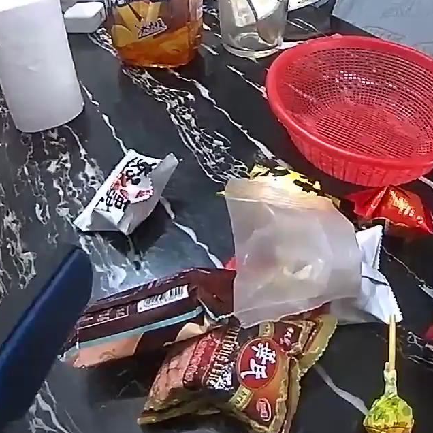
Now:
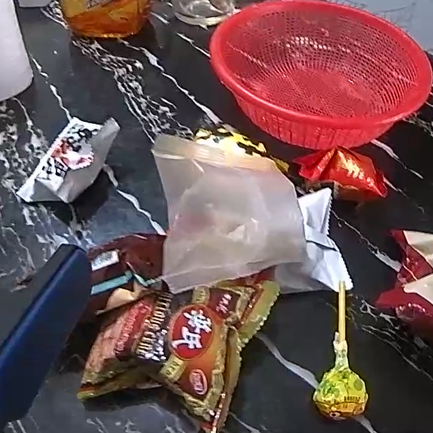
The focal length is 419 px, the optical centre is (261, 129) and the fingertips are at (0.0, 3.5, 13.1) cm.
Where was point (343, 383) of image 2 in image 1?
[393, 409]
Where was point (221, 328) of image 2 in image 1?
[284, 360]
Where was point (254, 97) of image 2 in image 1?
[309, 135]
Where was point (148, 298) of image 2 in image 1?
[216, 332]
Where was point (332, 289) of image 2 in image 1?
[384, 322]
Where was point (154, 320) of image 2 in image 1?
[222, 352]
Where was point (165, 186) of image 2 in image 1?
[234, 226]
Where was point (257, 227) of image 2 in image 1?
[322, 266]
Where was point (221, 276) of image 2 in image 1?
[286, 311]
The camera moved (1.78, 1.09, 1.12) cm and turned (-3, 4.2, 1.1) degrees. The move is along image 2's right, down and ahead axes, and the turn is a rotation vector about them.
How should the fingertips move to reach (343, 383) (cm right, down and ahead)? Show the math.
In image 1: (393, 409)
Lens distortion: too large to triangulate
Depth ≈ 17.4 cm
Right of the camera ≈ 4.0 cm
Down from the camera ≈ 12.3 cm
Offset = (right, down, depth) − fingertips = (4.0, 12.3, 17.4) − (0.0, 3.5, 13.1) = (4.0, 8.8, 4.3) cm
Is that point where the fingertips would close? no
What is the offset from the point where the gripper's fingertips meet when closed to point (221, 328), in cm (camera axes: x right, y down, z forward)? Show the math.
In image 1: (284, 360)
Lens distortion: too large to triangulate
Depth ≈ 17.3 cm
Right of the camera ≈ -1.8 cm
Down from the camera ≈ 9.0 cm
Offset = (right, down, depth) − fingertips = (-1.8, 9.0, 17.3) − (0.0, 3.5, 13.1) = (-1.8, 5.5, 4.2) cm
Is that point where the fingertips would close? no
